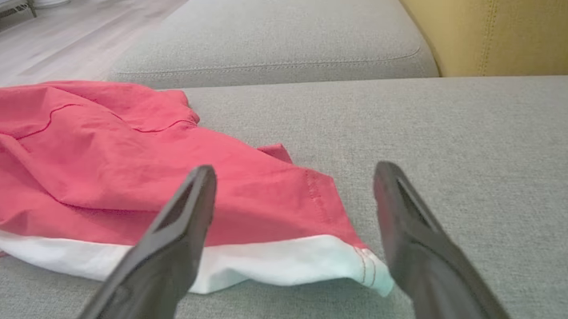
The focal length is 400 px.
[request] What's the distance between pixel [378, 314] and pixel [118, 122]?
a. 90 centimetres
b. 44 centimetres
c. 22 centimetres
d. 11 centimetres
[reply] c. 22 centimetres
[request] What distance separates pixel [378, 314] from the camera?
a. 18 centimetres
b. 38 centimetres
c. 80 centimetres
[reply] a. 18 centimetres
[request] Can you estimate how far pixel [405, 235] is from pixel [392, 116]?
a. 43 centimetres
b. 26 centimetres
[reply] b. 26 centimetres
